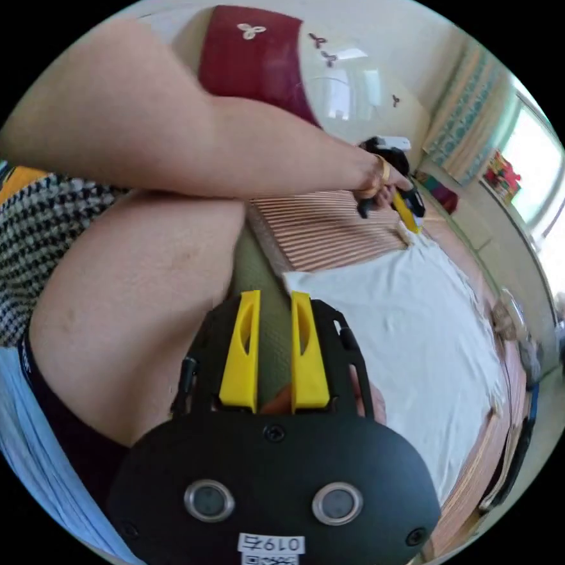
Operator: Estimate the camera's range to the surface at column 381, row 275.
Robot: approx. 327 millimetres
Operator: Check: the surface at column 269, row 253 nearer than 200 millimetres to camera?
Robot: no
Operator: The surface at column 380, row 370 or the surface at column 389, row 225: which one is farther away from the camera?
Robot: the surface at column 389, row 225
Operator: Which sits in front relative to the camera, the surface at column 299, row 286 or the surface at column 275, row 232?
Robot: the surface at column 299, row 286
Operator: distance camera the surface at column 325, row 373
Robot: approx. 67 millimetres
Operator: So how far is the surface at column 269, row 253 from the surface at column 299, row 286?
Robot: approx. 76 millimetres
